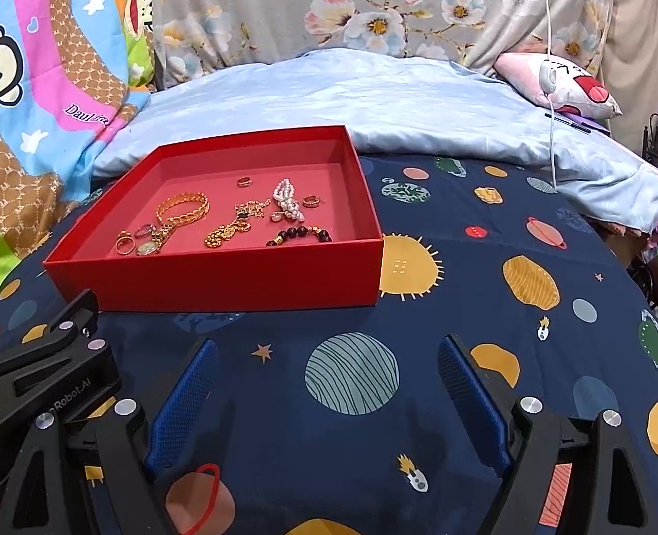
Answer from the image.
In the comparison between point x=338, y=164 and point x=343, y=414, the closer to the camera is point x=343, y=414.
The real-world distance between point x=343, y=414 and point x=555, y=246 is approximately 0.25 m.
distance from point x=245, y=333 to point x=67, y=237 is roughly 0.17 m
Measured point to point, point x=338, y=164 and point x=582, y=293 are 0.30 m apart.
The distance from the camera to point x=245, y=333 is 0.18 m.
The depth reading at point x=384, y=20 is 0.85 m.
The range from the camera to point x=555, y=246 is 0.24 m.
